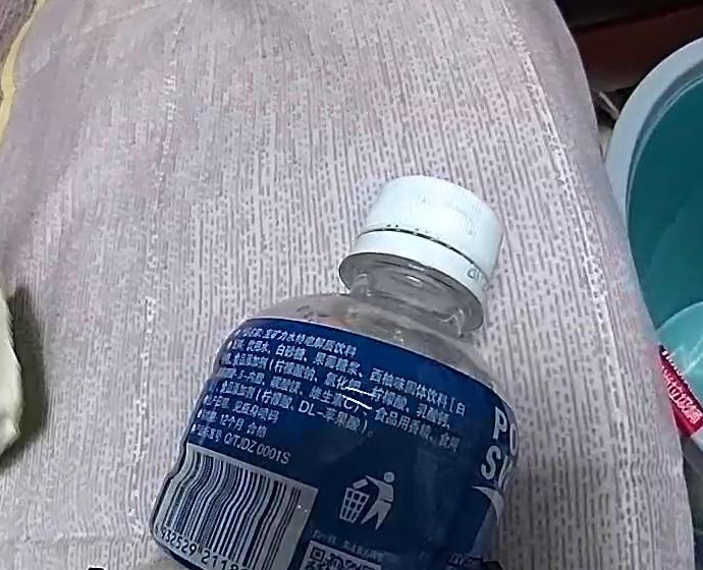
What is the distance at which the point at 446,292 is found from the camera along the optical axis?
12.1 cm

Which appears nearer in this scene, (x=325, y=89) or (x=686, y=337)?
(x=325, y=89)

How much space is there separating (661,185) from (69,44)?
12.24 inches

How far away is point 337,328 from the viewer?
0.101 m

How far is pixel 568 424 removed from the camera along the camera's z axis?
13.8cm

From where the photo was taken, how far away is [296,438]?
9.2 cm

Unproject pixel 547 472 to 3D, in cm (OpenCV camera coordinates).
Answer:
(4.6, 4.1, 13.5)

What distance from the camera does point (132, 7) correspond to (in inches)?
11.55

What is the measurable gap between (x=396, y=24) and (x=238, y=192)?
84 millimetres

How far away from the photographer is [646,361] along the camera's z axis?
0.480 feet

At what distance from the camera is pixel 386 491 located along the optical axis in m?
0.088

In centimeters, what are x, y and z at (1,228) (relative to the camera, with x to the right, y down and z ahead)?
(-15.8, -3.3, 25.6)

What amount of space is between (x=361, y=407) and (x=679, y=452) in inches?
3.86

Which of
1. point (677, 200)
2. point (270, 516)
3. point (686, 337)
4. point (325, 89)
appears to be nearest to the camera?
point (270, 516)

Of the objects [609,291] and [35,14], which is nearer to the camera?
[609,291]

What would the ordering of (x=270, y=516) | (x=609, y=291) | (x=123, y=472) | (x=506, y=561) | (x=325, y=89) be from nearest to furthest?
(x=270, y=516), (x=506, y=561), (x=609, y=291), (x=123, y=472), (x=325, y=89)

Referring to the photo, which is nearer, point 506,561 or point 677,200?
point 506,561

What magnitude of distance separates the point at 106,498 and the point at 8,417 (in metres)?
0.045

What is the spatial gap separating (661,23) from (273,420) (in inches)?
23.87

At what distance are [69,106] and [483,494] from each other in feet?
0.866

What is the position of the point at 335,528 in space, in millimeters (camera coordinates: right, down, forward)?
(-2, 35, 86)

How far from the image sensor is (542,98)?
0.183 m

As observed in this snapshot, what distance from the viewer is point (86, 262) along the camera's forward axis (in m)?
0.219
